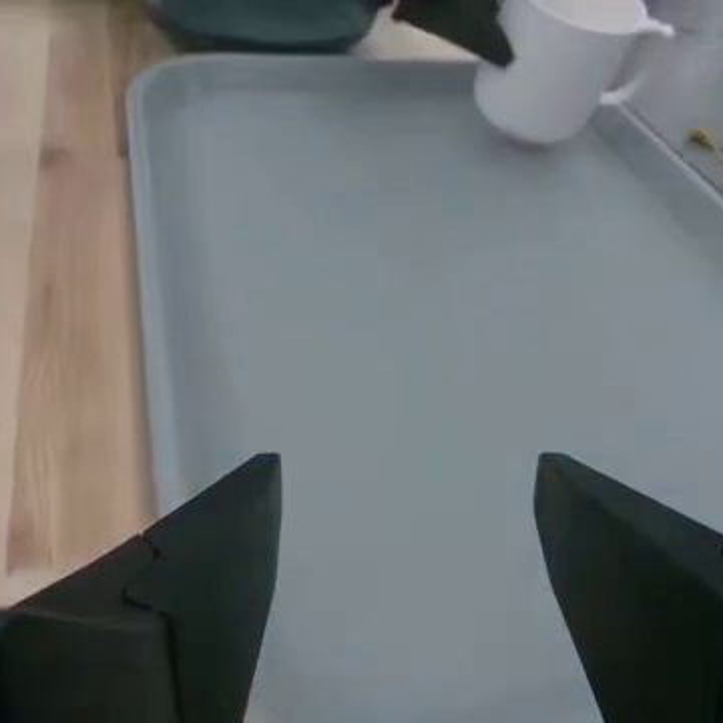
fingertips → the tray seen at column 466, row 320	23.2 centimeters
